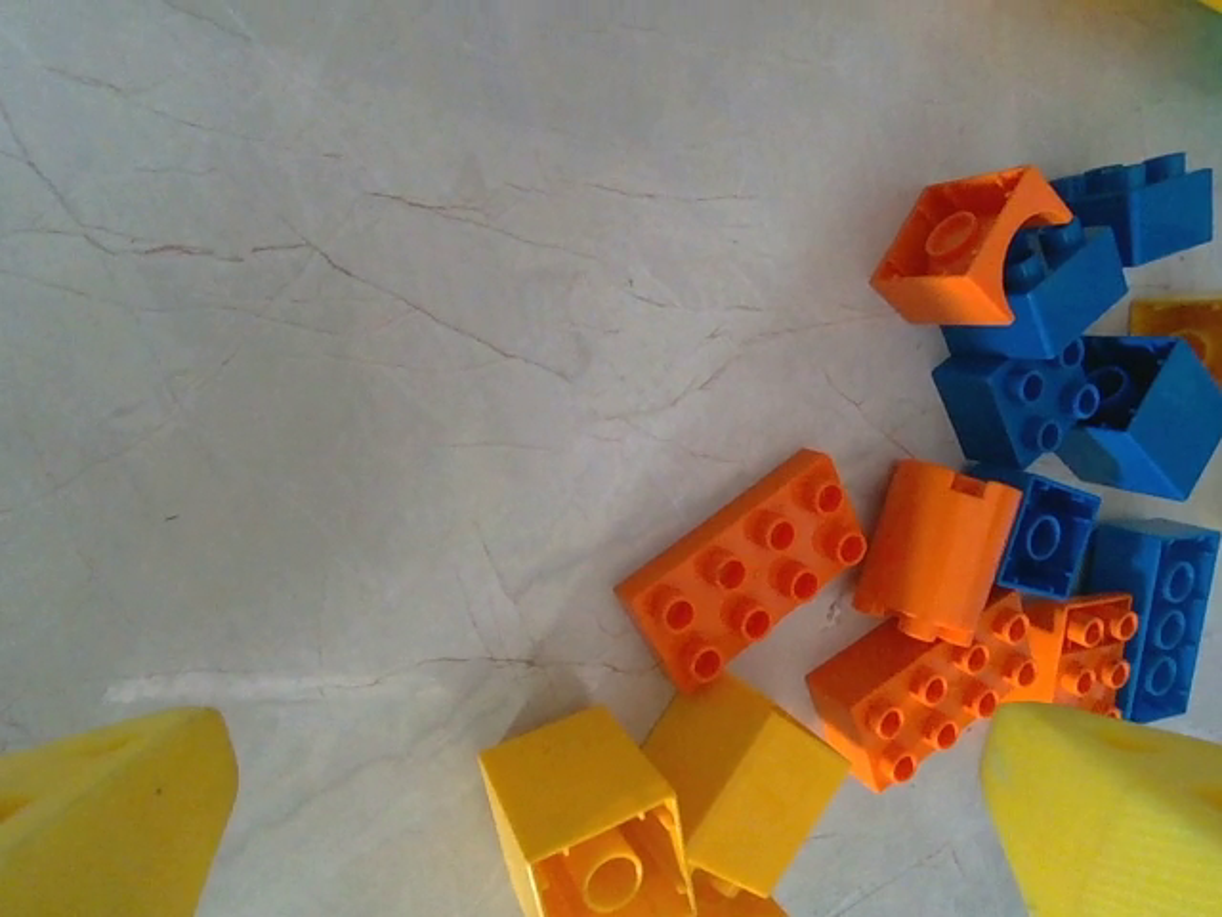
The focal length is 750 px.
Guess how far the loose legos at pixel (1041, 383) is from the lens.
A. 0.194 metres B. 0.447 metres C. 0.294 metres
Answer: A
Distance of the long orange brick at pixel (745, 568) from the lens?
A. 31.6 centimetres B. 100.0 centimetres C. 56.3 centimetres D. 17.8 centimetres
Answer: D
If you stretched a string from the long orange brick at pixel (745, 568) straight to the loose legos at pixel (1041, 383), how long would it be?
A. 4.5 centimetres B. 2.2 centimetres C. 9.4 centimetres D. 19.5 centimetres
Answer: C
